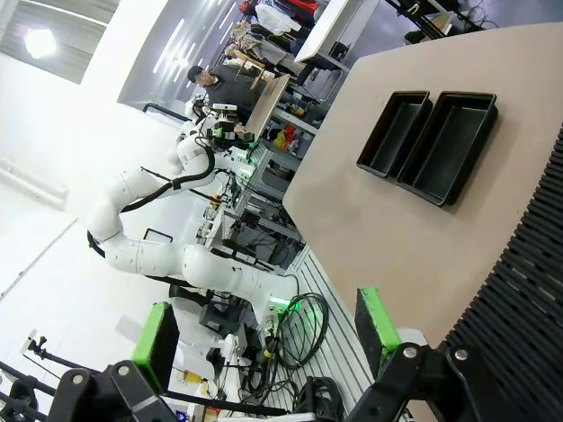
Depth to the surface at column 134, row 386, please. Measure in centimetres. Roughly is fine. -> 8
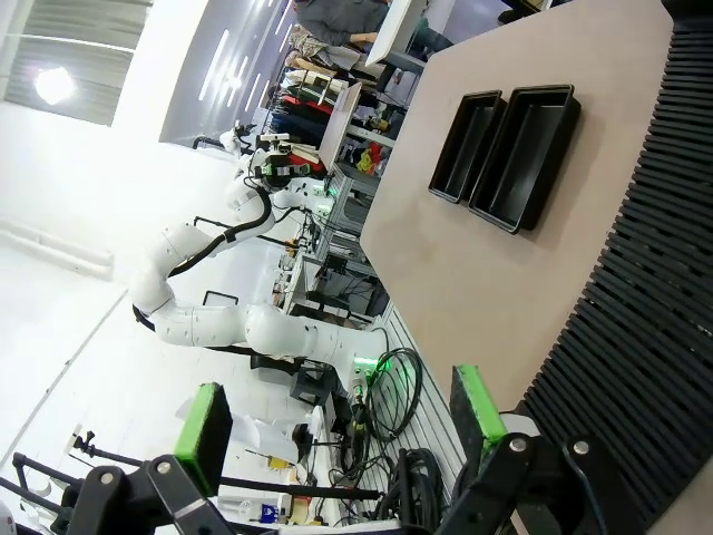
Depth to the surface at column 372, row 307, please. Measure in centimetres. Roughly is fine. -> 344
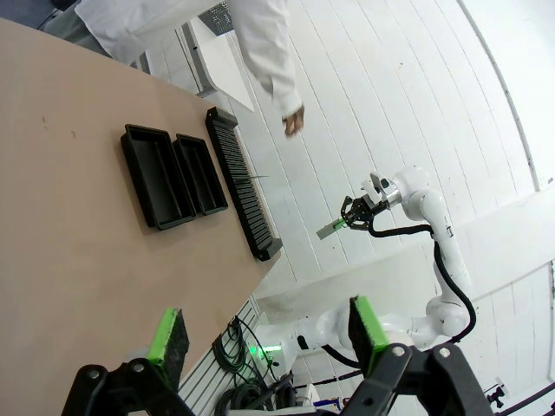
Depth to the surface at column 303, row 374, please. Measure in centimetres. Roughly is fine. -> 221
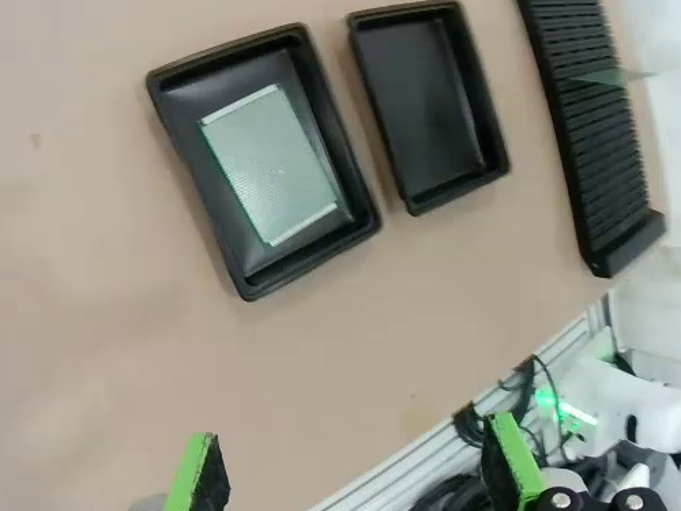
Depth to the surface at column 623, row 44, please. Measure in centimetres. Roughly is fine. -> 63
